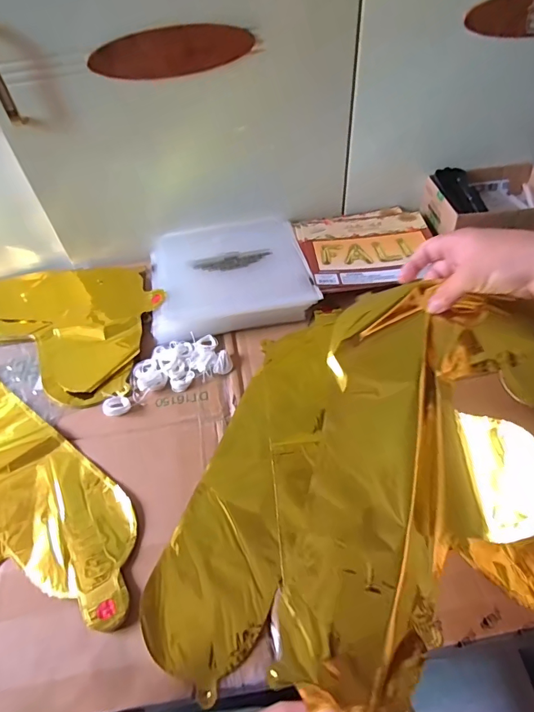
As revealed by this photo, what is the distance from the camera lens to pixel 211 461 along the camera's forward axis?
464mm

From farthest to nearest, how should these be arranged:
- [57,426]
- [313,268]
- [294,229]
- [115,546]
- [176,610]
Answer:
[294,229] > [313,268] > [57,426] > [115,546] > [176,610]

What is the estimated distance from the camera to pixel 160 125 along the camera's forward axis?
66.5 cm

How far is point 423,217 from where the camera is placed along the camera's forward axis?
2.308ft

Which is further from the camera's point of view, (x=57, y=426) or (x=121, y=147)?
(x=121, y=147)

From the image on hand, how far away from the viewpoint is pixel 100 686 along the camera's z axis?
34.7 cm

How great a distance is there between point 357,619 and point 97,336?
0.467 meters

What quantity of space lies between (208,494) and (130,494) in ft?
0.272

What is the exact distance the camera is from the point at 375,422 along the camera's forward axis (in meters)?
0.373

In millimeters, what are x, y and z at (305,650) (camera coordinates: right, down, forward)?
(26, 198, 285)

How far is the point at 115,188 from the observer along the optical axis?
665 mm

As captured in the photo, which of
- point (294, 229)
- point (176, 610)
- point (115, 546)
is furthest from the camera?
point (294, 229)

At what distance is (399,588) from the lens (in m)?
0.300

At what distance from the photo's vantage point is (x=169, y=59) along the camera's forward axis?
515 mm

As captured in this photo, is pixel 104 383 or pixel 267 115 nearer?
pixel 104 383

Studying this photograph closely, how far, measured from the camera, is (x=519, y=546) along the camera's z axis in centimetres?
39.5

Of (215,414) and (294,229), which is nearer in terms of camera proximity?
(215,414)

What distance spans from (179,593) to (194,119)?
0.663 meters

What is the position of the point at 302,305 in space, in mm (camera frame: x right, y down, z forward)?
(49, -69, 579)

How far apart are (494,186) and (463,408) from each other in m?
0.427

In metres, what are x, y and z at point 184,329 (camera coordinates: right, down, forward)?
(-0.108, -0.034, 0.556)

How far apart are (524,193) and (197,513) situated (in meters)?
0.703

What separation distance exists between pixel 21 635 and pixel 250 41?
673 millimetres
